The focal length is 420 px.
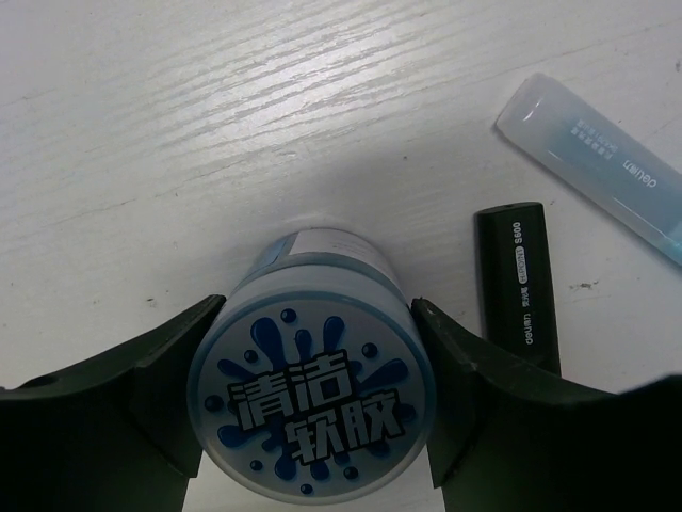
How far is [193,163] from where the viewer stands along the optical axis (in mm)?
157

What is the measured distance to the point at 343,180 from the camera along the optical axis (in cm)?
15.8

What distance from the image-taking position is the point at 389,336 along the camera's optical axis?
101mm

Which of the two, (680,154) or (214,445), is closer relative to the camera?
(214,445)

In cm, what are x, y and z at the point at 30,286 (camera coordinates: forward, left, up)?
(17.2, 12.6, -1.1)

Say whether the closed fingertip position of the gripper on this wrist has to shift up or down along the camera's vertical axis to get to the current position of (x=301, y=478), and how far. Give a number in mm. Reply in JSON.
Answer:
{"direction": "down", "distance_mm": 40}

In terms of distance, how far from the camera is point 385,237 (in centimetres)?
16.3

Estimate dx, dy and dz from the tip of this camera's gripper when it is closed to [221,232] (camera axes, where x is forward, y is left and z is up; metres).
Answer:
(0.014, 0.038, 0.028)

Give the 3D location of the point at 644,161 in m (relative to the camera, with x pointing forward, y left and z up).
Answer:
(0.142, -0.107, 0.034)

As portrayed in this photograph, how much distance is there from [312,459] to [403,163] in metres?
0.10

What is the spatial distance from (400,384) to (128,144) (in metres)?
0.14

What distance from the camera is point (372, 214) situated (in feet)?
0.53

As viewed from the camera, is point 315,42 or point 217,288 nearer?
point 315,42

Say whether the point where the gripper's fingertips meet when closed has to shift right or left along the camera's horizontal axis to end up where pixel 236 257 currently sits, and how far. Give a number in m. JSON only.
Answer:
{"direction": "left", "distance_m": 0.033}

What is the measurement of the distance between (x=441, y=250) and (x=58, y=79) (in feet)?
0.51

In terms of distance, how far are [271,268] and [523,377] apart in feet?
0.22

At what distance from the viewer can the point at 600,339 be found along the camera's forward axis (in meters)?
0.17

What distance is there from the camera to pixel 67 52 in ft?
0.48

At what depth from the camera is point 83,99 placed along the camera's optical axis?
151 mm

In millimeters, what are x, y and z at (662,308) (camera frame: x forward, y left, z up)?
(170, -135, -20)

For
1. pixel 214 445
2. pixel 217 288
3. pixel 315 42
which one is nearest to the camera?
pixel 214 445

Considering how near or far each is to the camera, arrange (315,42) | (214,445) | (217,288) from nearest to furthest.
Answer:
1. (214,445)
2. (315,42)
3. (217,288)

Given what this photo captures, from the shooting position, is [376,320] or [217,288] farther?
[217,288]

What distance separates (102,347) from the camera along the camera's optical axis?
17.9cm

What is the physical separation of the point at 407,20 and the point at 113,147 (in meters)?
0.12

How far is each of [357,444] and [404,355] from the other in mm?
31

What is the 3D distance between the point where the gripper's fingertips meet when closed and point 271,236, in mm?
35
